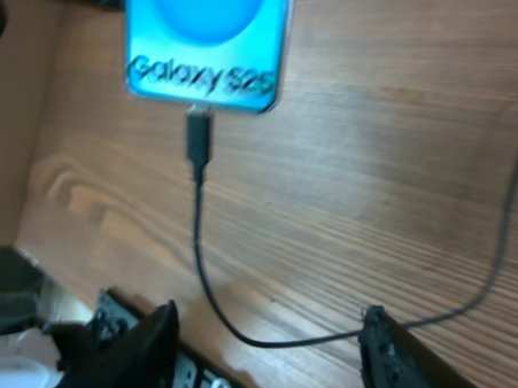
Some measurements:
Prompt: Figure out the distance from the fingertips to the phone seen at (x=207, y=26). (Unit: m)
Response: About 0.12m straight-line.

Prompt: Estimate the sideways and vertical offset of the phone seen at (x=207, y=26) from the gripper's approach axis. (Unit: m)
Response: The gripper should go 0.03m left and 0.07m up.

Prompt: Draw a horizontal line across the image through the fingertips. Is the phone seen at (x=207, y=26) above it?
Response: Yes.

